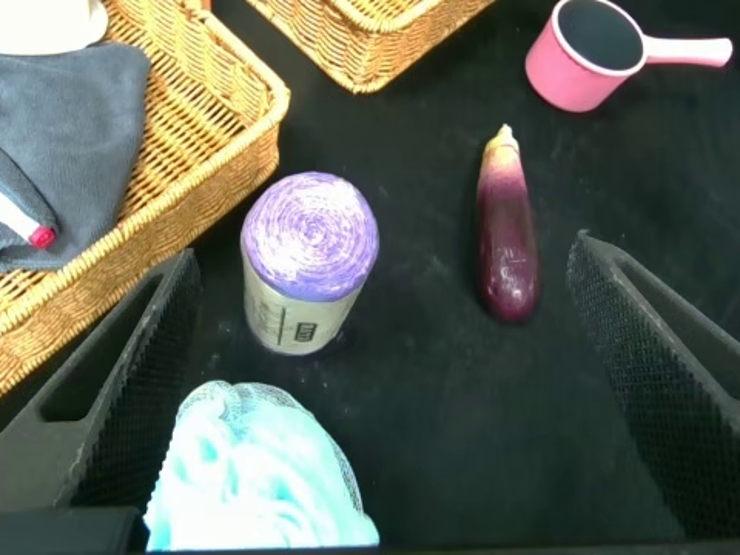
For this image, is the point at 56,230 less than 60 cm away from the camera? yes
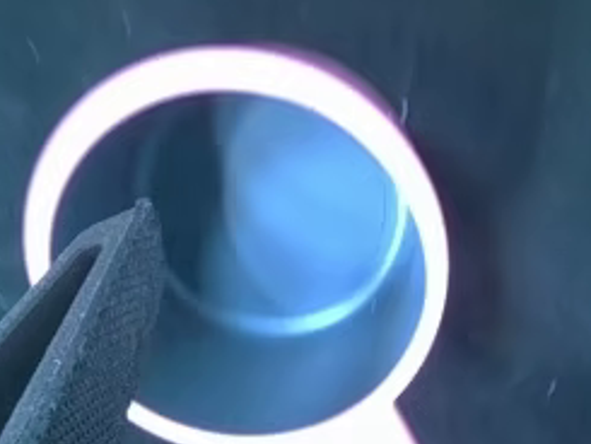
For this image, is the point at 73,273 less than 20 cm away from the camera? yes
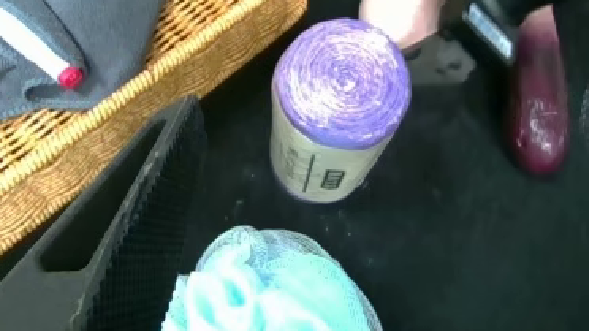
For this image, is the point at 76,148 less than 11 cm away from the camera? no
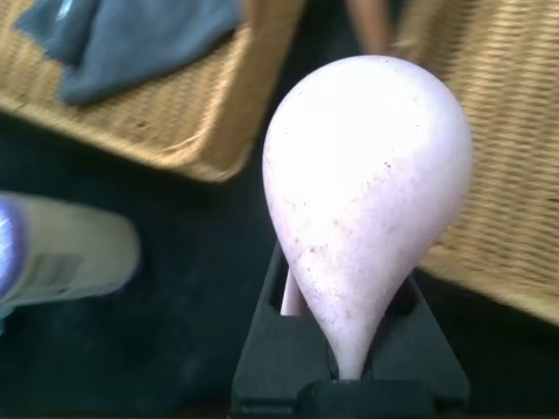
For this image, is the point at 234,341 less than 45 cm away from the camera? yes
